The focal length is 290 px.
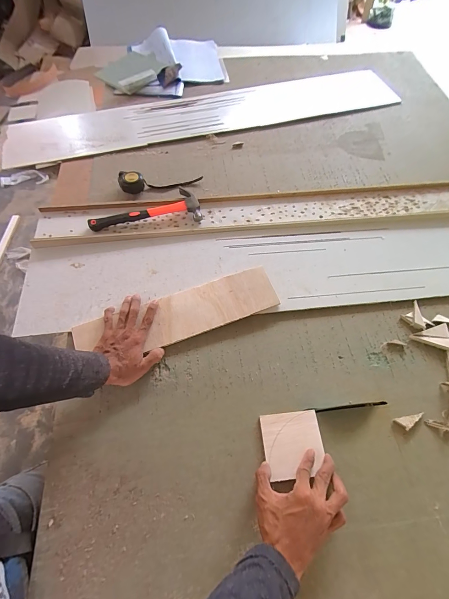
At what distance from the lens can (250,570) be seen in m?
0.355

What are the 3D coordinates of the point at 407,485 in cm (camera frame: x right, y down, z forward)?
(30.1, 30.6, 47.4)

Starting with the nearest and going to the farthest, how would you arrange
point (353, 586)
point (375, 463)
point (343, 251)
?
point (353, 586) → point (375, 463) → point (343, 251)

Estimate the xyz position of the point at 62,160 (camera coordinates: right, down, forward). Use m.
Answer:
(-0.461, -0.396, 0.824)

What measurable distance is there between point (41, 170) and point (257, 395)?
6.703ft

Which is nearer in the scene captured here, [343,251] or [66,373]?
[66,373]

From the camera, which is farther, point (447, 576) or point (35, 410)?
point (35, 410)

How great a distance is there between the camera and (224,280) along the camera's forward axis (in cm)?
63.3

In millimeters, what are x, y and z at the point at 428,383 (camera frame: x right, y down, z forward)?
(388, 160, 550)

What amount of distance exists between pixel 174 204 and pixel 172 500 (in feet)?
1.960

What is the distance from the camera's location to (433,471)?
1.585 ft

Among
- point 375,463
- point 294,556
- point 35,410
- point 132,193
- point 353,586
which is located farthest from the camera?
point 35,410

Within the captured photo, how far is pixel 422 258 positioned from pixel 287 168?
415mm

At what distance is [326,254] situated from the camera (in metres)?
0.672

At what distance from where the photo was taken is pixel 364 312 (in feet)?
2.021

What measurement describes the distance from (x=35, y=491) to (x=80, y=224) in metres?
0.544

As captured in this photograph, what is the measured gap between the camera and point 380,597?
1.348 ft

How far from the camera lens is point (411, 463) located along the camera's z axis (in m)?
0.489

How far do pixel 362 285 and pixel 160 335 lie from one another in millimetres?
447

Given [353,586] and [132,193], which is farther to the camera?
[132,193]

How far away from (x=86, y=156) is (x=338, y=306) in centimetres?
79.7

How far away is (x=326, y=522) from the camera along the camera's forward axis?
39.9cm

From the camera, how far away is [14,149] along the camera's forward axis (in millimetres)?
866
